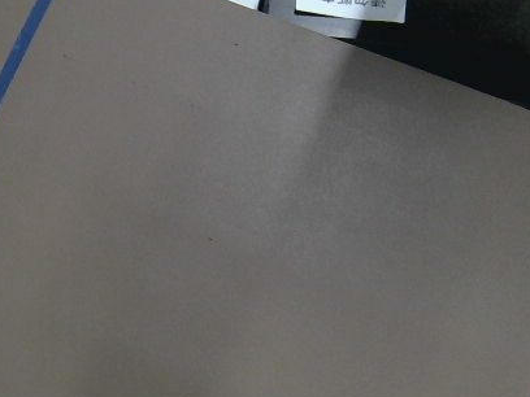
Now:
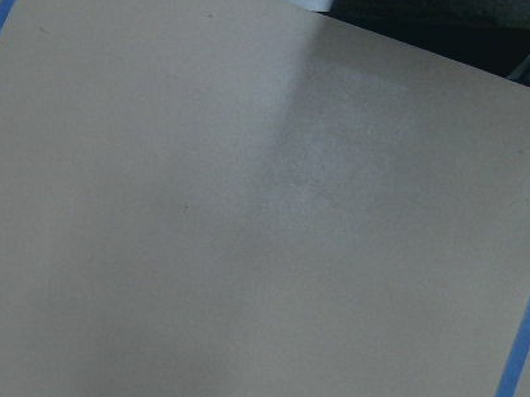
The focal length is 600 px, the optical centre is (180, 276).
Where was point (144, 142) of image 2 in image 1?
[168, 172]
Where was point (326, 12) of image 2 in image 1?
[353, 39]
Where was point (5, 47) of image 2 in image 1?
[28, 73]
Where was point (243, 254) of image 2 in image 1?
[267, 289]
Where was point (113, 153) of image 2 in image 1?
[136, 183]
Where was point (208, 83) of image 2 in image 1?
[233, 113]
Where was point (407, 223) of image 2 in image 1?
[434, 259]
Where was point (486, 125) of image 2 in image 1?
[516, 159]
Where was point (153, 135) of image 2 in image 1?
[177, 165]
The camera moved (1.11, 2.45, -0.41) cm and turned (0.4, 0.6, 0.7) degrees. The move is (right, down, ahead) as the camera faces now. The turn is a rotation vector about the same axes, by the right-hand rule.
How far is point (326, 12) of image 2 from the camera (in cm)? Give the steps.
Match in image 1: (353, 39)
Lens distortion: small
With the camera's turn undone = (353, 39) rotated by (-0.4, -0.6, -0.7) degrees = (343, 42)
Parallax in y = 42 - 12 = 30 px
Pixels from centre = 42 - 276 = -234 px
Depth = (focal length * move down - pixels from centre * move ahead) / parallax = (600 * 2.45 - (-234) * (-0.41)) / 30 = (1470 - 95.94) / 30 = 1374.06 / 30 = 45.8 cm
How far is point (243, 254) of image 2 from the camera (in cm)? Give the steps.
Match in image 1: (267, 289)
Lens distortion: small
With the camera's turn undone = (267, 289) rotated by (-0.4, -0.6, -0.7) degrees = (261, 292)
Parallax in y = 292 - 254 = 38 px
Pixels from centre = 292 - 276 = 16 px
Depth = (focal length * move down - pixels from centre * move ahead) / parallax = (600 * 2.45 - 16 * (-0.41)) / 38 = (1470 - (-6.56)) / 38 = 1476.56 / 38 = 38.9 cm
